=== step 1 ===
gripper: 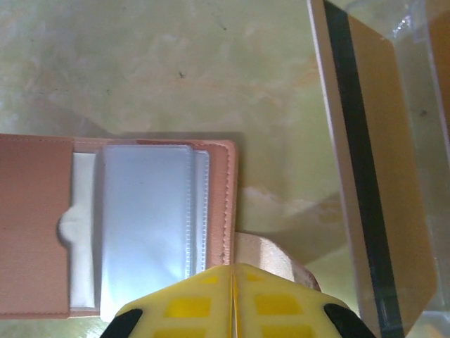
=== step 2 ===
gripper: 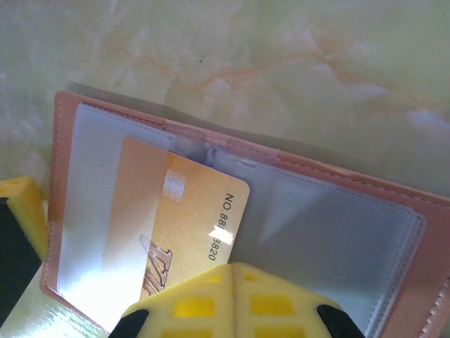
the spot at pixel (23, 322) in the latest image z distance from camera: 164 mm
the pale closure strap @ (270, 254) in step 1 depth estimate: 119 mm
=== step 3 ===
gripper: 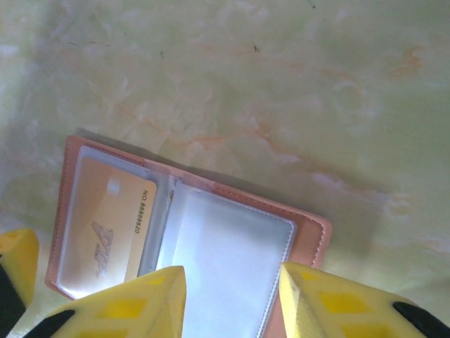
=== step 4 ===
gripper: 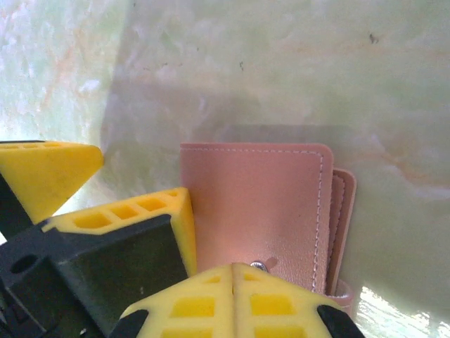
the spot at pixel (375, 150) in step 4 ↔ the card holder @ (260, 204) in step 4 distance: 46 mm
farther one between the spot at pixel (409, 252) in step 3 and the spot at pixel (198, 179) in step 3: the spot at pixel (198, 179) in step 3
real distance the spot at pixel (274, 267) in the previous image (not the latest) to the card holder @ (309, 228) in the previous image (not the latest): 27 mm
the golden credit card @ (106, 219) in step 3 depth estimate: 168 mm
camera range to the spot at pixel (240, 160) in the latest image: 114 mm
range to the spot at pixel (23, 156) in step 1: 153 mm
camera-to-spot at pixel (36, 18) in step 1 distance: 192 mm
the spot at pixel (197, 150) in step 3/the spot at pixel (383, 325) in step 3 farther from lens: the spot at pixel (197, 150) in step 3
